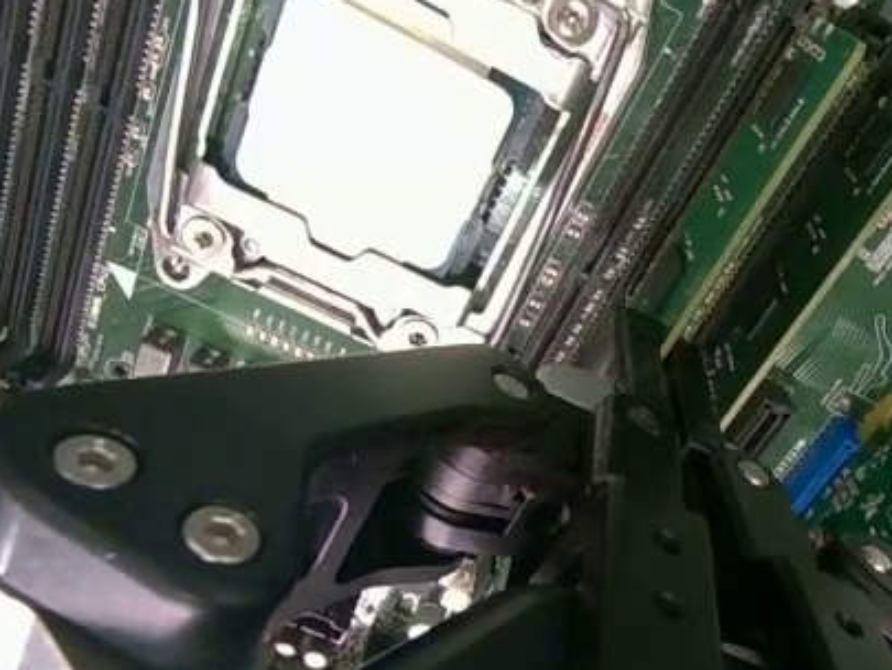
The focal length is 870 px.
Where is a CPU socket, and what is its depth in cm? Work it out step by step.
Location: (406, 82)
Opposite edges: (177, 77), (600, 151)
Size in the image = sqrt((600 - 177)^2 + (151 - 77)^2) = 429 px
Physical size ≈ 7.8 cm
Depth = focal length * physical size / size in the image = 870 * 7.8 / 429 = 15.8 cm
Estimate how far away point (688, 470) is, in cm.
12.9
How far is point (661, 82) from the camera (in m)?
0.156
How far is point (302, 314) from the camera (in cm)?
18.5
